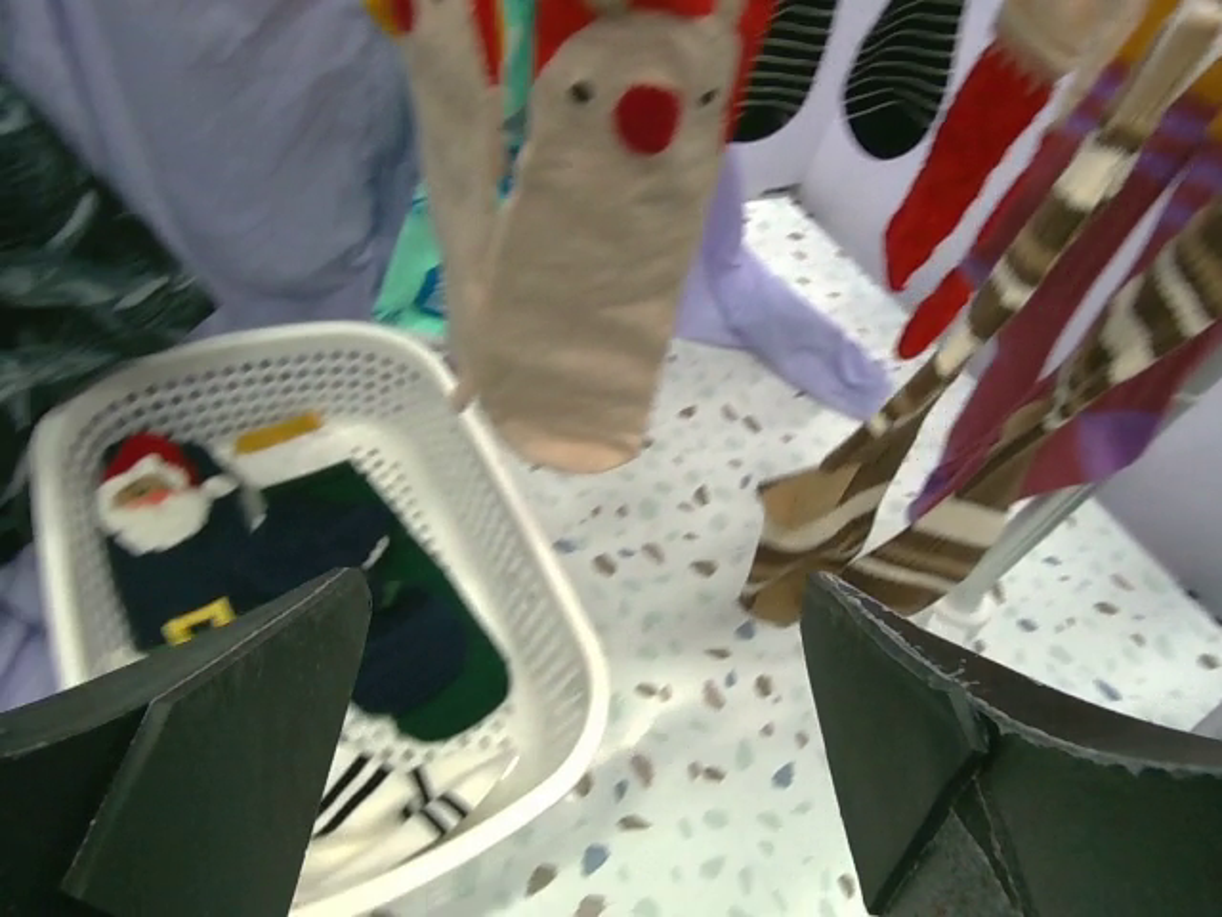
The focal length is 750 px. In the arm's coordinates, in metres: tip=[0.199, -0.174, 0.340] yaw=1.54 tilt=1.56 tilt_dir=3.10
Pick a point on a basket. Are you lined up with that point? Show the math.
Basket: at (379, 390)
Spot straight below the gripper: (470, 908)
Gap right in the image: about -0.108 m
Gap up in the image: about 0.323 m
Image right, in the arm's axes = (cos(yaw), sin(yaw)) = (cos(1.54), sin(1.54)) = (0.031, 1.000)
Image up, in the arm's axes = (-sin(yaw), cos(yaw)) = (-1.000, 0.031)
Move = gap right * image right + gap up * image up = -0.108 * (0.031, 1.000) + 0.323 * (-1.000, 0.031) = (-0.326, -0.098) m
New position = tip + move = (0.199, -0.174) + (-0.326, -0.098) = (-0.127, -0.272) m
Length of the move = sqrt((-0.326)^2 + (-0.098)^2) = 0.340 m
Lined up (within 0.02 m)? 0.340 >= 0.02, so no
